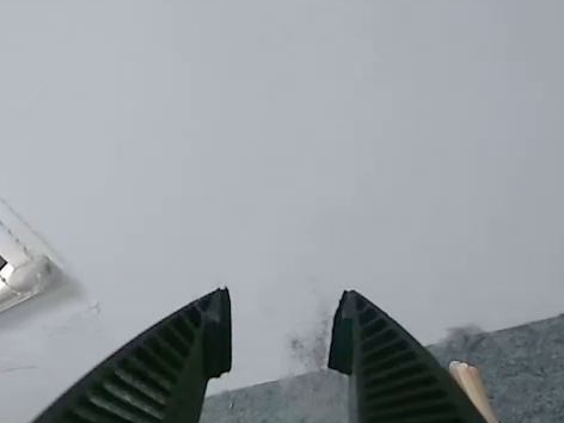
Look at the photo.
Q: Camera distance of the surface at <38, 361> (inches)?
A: Maybe 29.2 in.
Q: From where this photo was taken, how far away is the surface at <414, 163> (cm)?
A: The camera is 43.3 cm from the surface at <414, 163>.
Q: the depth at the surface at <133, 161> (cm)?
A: Somewhere near 49.9 cm.
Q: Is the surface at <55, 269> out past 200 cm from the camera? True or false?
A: False.
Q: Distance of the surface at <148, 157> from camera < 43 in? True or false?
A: True.
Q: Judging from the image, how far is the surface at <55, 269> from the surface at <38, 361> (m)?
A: Roughly 0.202 m in a straight line.
